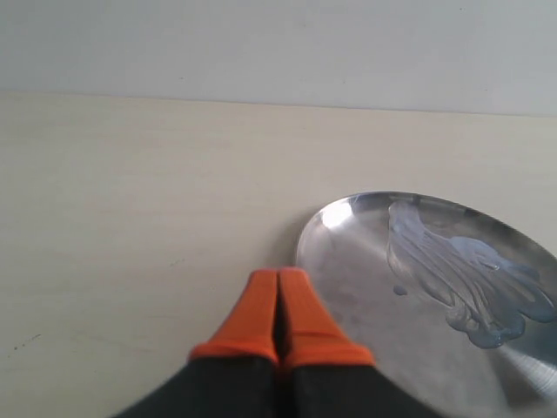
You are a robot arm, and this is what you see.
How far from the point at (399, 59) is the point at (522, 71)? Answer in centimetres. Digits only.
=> 21.6
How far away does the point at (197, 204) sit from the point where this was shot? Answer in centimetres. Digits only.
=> 43.7
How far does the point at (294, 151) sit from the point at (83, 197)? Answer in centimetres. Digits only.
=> 25.6
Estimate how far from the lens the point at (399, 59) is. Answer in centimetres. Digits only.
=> 66.9
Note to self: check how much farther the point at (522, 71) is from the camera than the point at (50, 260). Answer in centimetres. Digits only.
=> 35.8
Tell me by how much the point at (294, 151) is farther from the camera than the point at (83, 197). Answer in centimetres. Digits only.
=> 12.9
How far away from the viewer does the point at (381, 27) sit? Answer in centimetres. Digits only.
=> 63.6
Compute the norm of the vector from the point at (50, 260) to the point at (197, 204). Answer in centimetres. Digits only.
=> 14.1
